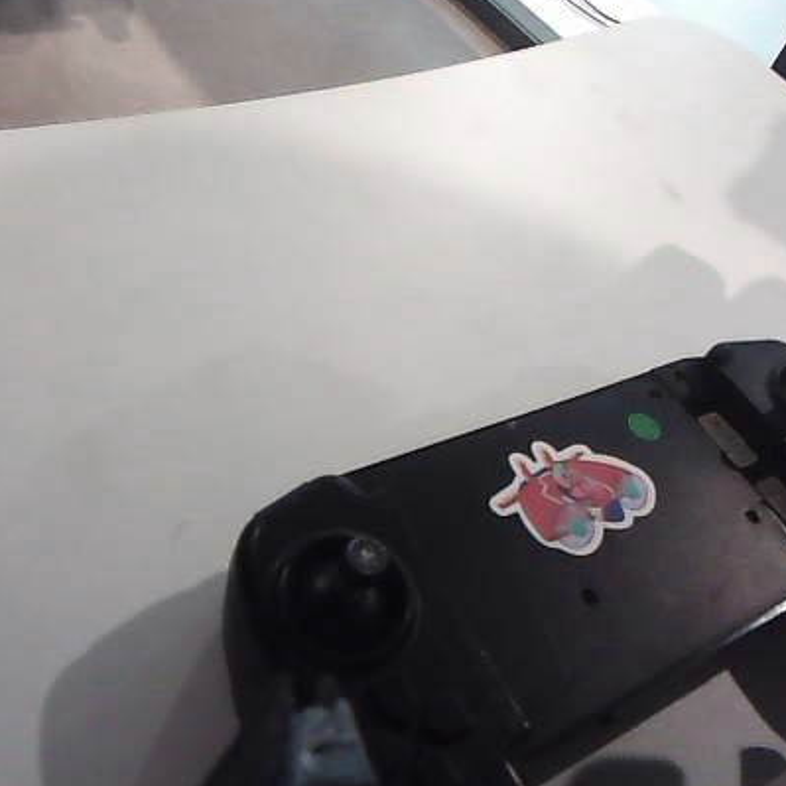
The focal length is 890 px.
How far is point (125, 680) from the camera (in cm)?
21.1
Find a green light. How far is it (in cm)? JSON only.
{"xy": [643, 424], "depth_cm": 27.1}
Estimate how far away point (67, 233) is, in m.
0.296
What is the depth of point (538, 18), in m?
1.910
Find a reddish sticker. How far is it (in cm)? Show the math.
Position in the image: (574, 493)
Endpoints: (515, 473), (631, 523)
Apparent span = sqrt((631 - 515)**2 + (523 - 473)**2) = 126 px
True span ~ 3.4 cm
Depth = focal length * true span / apparent span = 890 * 3.4 / 126 = 24.0 cm
